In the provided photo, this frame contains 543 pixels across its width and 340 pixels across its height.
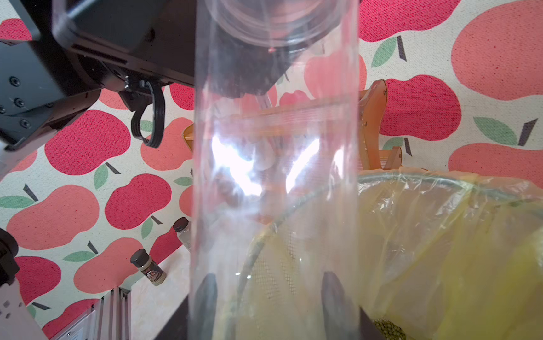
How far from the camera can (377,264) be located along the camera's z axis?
9.37 inches

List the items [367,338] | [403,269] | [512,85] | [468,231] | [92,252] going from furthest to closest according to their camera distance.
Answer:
[92,252] > [512,85] > [403,269] > [468,231] > [367,338]

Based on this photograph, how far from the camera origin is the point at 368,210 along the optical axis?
217 mm

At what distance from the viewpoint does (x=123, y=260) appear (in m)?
0.671

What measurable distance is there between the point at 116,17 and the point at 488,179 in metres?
0.244

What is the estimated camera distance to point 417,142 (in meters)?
0.477

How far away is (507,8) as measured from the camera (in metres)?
0.296

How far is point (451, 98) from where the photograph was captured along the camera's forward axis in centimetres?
39.3

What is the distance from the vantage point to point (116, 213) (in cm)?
62.7

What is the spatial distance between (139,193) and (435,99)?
79.1 centimetres

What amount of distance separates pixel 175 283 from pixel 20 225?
1.341 ft

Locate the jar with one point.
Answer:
(273, 178)

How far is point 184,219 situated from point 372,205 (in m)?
0.558

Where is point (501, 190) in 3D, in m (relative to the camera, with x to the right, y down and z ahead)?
(0.166, 0.014, 0.158)

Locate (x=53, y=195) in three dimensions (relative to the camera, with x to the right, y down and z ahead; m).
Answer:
(-0.573, 0.062, 0.538)

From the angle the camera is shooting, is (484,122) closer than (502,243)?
No

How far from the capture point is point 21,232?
52.4 cm

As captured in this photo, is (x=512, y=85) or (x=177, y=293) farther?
(x=177, y=293)
